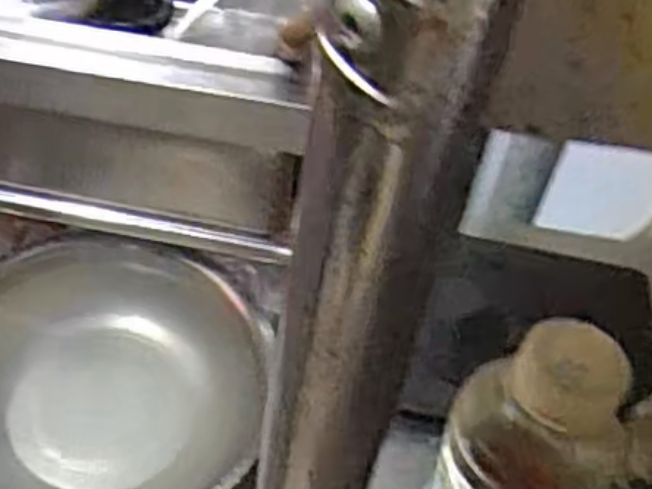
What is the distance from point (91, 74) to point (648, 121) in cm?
66.6

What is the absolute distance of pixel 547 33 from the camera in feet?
0.507

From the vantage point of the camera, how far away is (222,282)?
1057 millimetres

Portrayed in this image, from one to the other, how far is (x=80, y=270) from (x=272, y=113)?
39.8 centimetres

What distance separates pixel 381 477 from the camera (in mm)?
552

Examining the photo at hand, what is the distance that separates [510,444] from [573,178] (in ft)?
2.214

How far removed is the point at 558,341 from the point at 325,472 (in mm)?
126

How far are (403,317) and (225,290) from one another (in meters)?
0.858

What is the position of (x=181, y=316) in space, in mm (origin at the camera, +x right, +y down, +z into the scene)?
(-173, 86, 1053)

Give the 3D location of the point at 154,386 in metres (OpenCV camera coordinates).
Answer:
(-0.196, 0.163, 1.011)

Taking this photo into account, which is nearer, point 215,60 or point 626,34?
point 626,34

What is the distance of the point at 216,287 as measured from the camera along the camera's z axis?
105.8cm

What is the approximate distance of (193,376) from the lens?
1.026 metres

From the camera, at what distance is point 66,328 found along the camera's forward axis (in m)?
1.026

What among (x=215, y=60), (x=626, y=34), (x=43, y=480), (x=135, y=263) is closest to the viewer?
(x=626, y=34)

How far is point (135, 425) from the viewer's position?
982 millimetres

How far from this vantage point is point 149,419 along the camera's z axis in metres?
0.988

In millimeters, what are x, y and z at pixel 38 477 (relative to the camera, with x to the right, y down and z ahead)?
(-305, 248, 924)

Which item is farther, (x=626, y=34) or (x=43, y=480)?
(x=43, y=480)

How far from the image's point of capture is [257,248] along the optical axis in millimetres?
987

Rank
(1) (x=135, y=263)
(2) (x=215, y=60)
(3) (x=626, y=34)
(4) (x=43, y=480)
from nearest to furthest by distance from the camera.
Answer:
(3) (x=626, y=34) → (2) (x=215, y=60) → (4) (x=43, y=480) → (1) (x=135, y=263)

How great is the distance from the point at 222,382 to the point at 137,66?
0.401 metres
